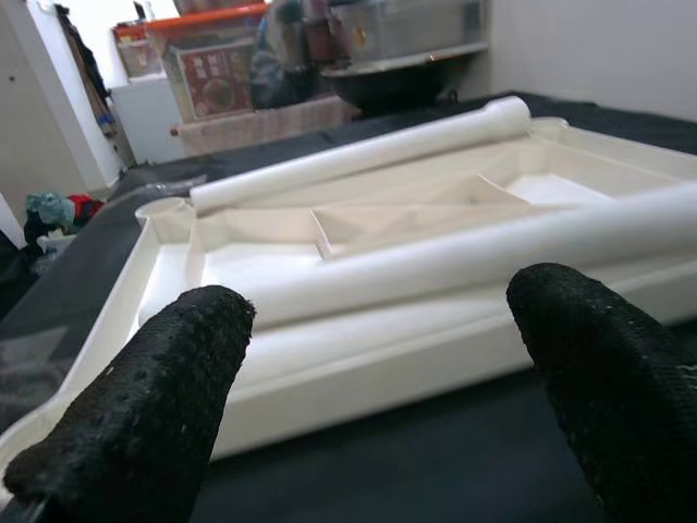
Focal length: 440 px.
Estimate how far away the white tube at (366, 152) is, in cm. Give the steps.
Real size: about 39.2 cm
Edge pixels: (191, 197), (528, 112)
Size in the image = sqrt((528 - 191)^2 + (197 - 112)^2) = 348 px
Depth = focal length * real size / size in the image = 440 * 39.2 / 348 = 49.6 cm
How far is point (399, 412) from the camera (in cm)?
22.2
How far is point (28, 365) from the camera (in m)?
0.322
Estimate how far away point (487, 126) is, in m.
0.517
